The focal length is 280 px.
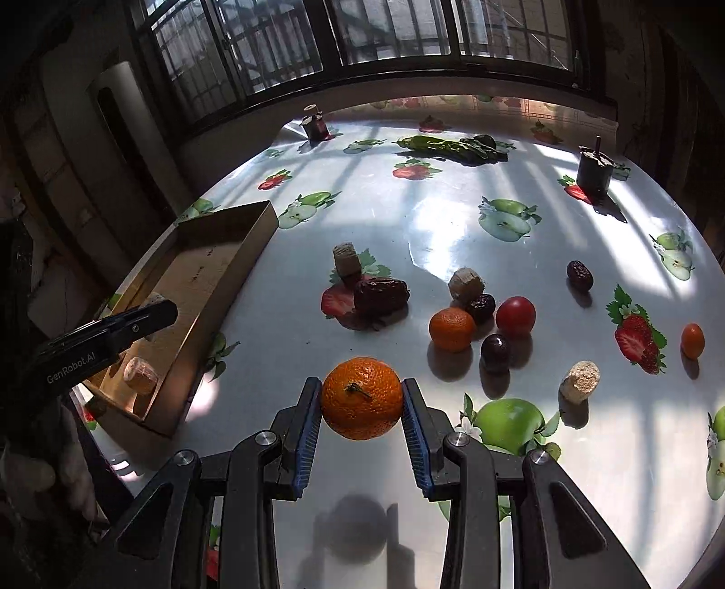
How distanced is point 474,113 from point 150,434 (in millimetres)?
775

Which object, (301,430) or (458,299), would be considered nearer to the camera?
(301,430)

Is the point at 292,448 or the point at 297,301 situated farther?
the point at 297,301

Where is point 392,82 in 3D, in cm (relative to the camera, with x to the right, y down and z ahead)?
(15.2, -101.6, 90.6)

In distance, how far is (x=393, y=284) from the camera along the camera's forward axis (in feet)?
0.69

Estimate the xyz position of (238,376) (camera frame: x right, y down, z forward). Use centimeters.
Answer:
(-9.9, 5.2, 21.1)

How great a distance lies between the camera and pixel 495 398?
0.520 feet

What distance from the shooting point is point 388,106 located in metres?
0.55

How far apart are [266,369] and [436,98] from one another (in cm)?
66.1

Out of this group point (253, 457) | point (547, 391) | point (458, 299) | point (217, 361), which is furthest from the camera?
point (217, 361)

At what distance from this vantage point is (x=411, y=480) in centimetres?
14.0

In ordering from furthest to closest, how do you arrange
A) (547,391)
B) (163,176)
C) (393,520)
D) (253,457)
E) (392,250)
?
1. (163,176)
2. (392,250)
3. (547,391)
4. (393,520)
5. (253,457)

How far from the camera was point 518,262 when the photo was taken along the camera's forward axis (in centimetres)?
22.3

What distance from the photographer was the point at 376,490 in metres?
0.14

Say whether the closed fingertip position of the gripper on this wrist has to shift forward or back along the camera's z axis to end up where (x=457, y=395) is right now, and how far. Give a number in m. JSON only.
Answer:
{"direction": "forward", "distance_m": 0.037}

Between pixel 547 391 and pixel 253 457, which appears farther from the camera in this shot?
pixel 547 391

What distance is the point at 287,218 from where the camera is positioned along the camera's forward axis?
13.92 inches

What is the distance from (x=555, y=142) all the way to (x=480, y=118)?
0.18 m

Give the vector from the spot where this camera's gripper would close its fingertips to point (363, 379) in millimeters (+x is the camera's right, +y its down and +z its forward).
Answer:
(1, -11, -23)

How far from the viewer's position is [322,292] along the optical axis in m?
0.25

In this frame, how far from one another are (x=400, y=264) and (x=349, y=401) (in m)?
0.17

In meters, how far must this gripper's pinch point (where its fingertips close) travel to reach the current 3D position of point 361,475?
0.06

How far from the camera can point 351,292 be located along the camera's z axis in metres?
0.24

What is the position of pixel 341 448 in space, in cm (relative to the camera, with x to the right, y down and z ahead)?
(-1.1, 8.6, 16.1)

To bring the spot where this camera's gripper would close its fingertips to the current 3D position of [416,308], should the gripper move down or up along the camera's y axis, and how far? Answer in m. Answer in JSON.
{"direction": "up", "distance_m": 0.040}

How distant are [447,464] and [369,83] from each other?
4.545 ft

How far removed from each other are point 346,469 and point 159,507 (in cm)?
12.6
